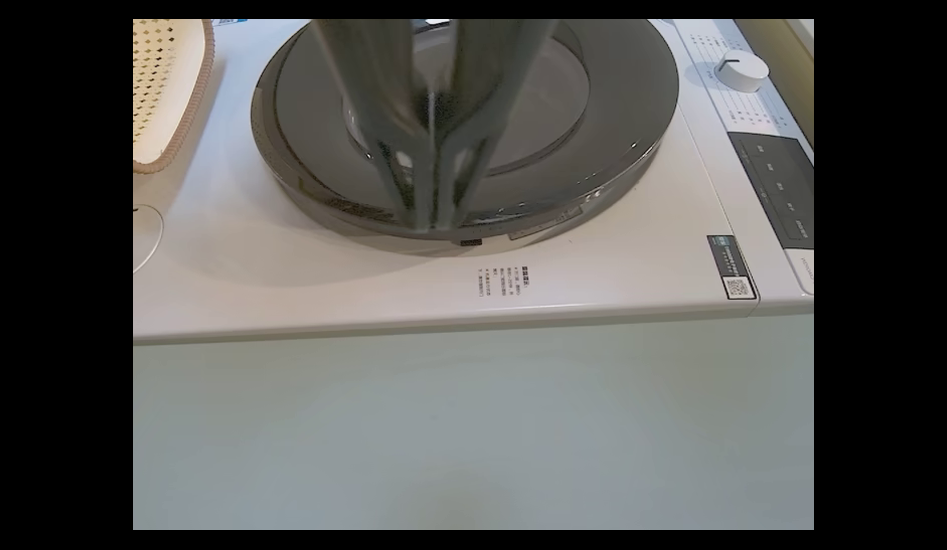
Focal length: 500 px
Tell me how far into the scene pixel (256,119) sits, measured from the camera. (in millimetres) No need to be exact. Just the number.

535

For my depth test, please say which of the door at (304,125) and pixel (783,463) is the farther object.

door at (304,125)

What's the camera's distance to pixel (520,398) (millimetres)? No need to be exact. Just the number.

396

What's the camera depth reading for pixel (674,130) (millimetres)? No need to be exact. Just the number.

547

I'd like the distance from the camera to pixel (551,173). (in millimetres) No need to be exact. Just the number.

495

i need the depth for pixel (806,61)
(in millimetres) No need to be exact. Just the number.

570

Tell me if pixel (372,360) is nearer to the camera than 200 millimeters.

no

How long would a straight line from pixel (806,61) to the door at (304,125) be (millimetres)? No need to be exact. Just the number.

559

